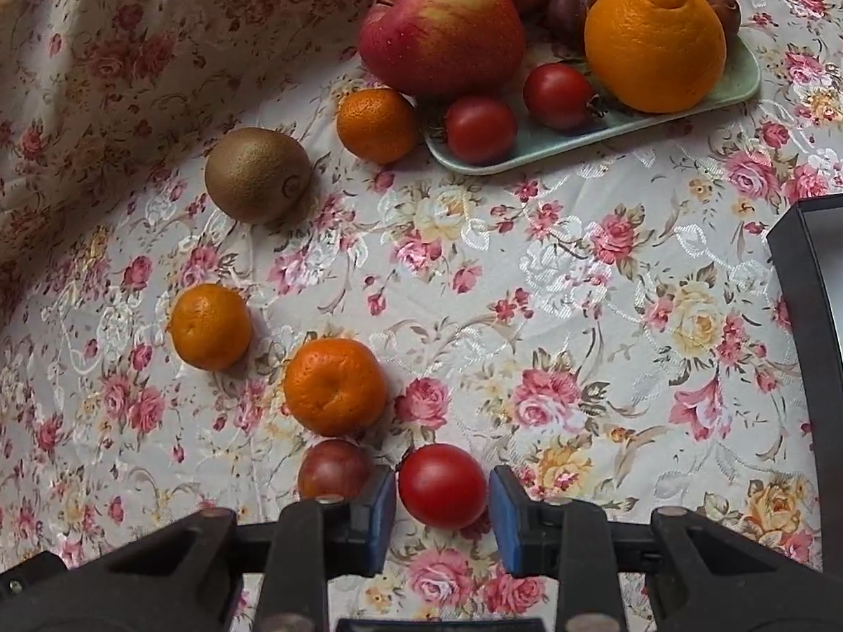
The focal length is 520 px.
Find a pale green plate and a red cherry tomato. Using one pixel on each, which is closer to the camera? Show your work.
Pale green plate: at (635, 121), depth ≈ 22.2 cm
Red cherry tomato: at (443, 485), depth ≈ 19.5 cm
Comparison: 19.5 < 22.2
Closer to the camera: red cherry tomato
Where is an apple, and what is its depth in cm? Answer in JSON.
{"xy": [443, 28], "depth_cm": 19.1}
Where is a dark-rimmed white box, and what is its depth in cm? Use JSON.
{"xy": [811, 326], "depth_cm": 17.4}
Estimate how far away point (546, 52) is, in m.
0.251
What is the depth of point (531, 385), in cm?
22.1
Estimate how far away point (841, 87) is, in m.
0.207
